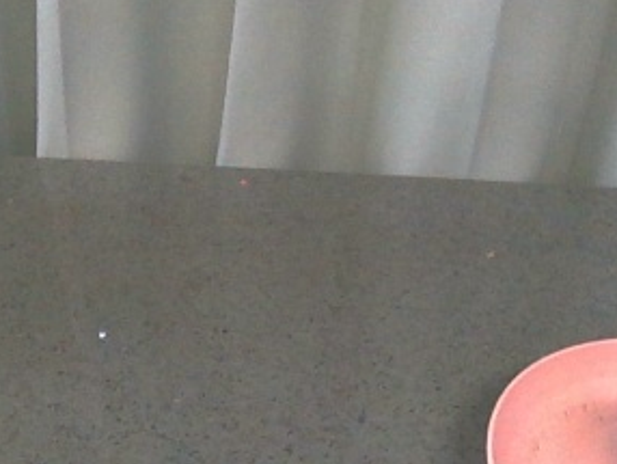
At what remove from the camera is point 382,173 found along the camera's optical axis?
754mm

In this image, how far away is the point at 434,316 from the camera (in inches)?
21.83

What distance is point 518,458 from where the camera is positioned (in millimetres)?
430

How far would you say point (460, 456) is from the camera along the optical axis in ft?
1.45

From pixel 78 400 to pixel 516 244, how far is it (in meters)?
0.34

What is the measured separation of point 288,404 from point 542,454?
0.13 m

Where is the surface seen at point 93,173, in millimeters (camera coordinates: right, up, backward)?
(-184, 50, -726)

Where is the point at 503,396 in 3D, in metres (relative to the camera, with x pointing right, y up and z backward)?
(0.098, -0.083, -0.443)

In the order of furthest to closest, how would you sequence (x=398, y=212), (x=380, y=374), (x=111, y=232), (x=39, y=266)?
(x=398, y=212) → (x=111, y=232) → (x=39, y=266) → (x=380, y=374)

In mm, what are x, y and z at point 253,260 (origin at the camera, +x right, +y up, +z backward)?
(-40, -20, -606)

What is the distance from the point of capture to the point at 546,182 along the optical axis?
756mm

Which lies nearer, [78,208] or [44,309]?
[44,309]

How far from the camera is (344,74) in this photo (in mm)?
717

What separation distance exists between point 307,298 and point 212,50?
249 mm

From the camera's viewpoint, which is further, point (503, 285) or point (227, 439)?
point (503, 285)

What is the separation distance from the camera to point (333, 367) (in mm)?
502

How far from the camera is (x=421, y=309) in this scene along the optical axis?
56.1 cm

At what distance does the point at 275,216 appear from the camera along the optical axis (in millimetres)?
666

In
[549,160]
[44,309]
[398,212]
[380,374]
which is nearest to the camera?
[380,374]

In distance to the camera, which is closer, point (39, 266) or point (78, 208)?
point (39, 266)

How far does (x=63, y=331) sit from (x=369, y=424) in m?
0.20

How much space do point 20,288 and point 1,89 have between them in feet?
0.79

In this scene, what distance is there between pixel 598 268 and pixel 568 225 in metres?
0.07
